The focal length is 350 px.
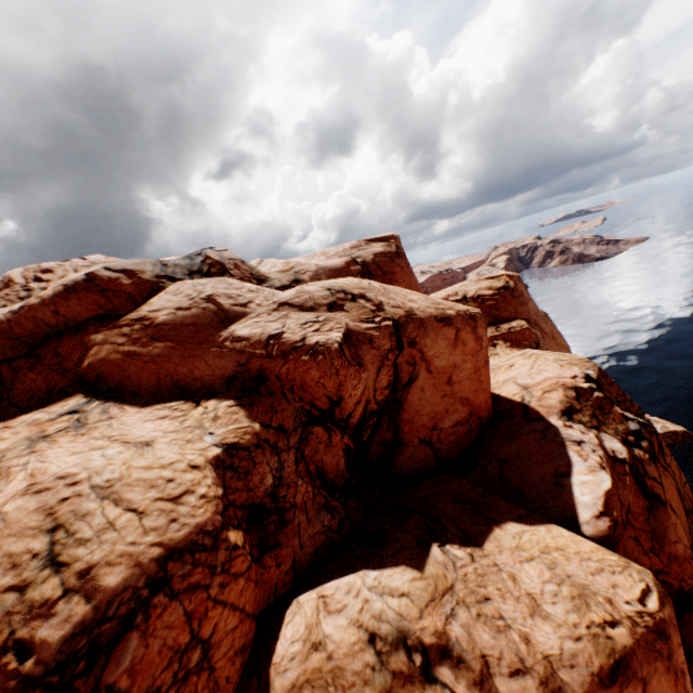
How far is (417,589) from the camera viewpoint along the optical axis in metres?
11.1

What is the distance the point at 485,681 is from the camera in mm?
9406

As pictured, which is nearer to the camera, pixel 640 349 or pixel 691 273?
pixel 640 349

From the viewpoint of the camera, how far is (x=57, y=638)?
681cm

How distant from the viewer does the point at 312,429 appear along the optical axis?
15891 mm

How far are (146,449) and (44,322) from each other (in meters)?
11.1

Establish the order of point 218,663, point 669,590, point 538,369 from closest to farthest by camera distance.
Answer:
1. point 218,663
2. point 669,590
3. point 538,369

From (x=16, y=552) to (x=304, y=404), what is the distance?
10.1 meters

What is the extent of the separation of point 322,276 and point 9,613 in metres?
21.4

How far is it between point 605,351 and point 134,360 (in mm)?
66100

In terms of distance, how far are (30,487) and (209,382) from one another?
24.5 ft

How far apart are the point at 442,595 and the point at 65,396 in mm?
16776

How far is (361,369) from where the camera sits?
17.1 m

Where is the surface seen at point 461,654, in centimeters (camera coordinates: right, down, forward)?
(325, 869, 977)

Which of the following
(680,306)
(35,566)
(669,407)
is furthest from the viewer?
(680,306)

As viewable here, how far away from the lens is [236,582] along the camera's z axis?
10008 millimetres

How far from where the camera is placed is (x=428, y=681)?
9266 millimetres

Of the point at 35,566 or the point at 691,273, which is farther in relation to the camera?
the point at 691,273

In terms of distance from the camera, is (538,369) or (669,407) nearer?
(538,369)

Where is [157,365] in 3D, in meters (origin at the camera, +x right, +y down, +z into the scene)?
(-8.78, 0.88, 16.11)

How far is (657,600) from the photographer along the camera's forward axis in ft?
39.5

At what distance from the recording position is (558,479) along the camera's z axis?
58.0 ft

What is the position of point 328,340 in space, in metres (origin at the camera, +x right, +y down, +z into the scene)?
(-0.85, -0.28, 16.58)
